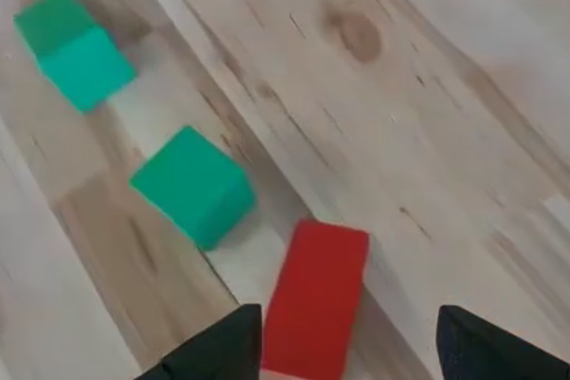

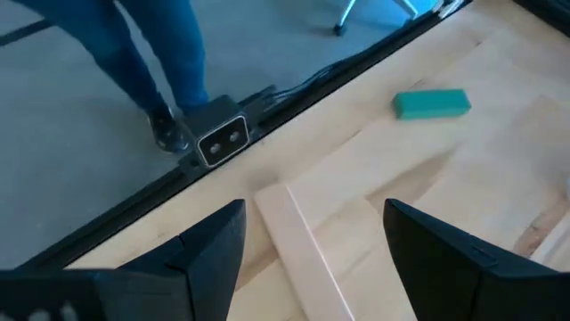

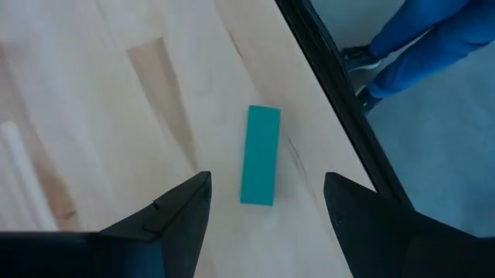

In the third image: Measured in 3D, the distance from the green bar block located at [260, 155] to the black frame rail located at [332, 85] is 0.090 m.
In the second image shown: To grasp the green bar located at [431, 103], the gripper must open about 0.028 m.
